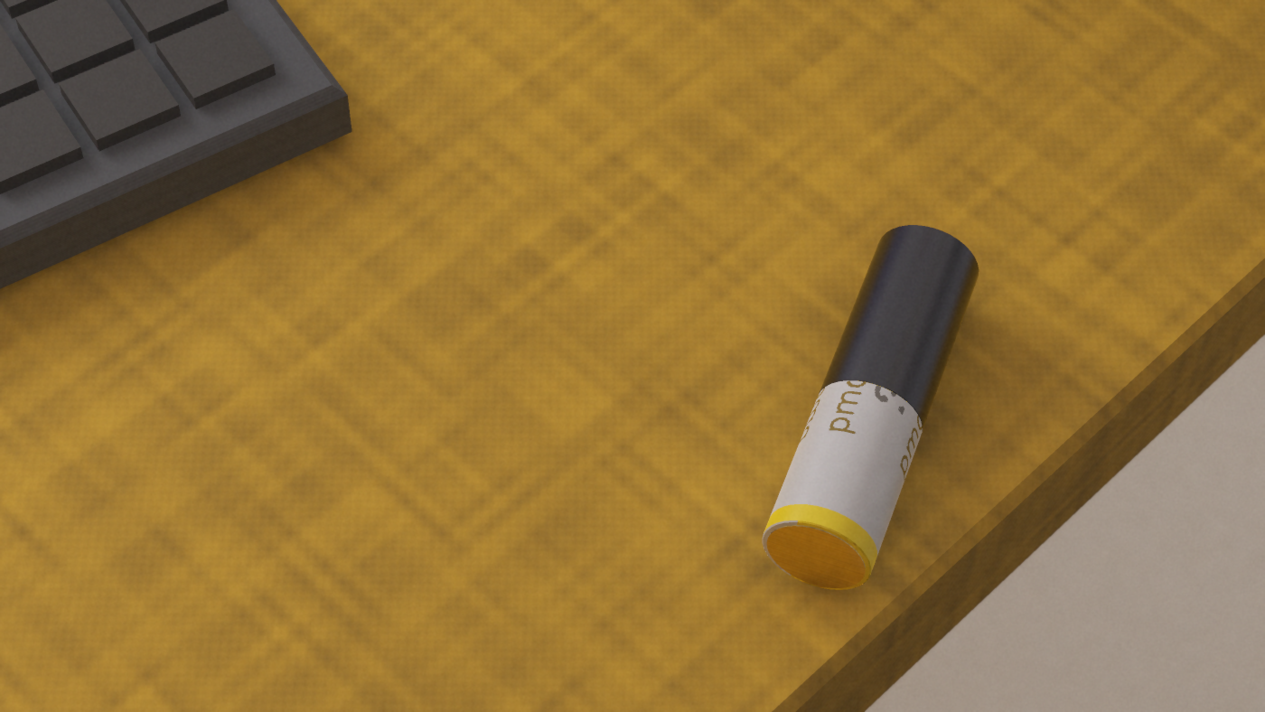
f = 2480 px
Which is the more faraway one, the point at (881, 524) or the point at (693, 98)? I'd go with the point at (693, 98).
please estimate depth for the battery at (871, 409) About 403 mm from the camera.
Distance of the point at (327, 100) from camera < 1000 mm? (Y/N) Y
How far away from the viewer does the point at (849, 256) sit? The camera is 445 mm from the point at (849, 256).
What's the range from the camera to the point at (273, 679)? I'd say 394 mm.
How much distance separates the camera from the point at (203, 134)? Close to 443 mm.
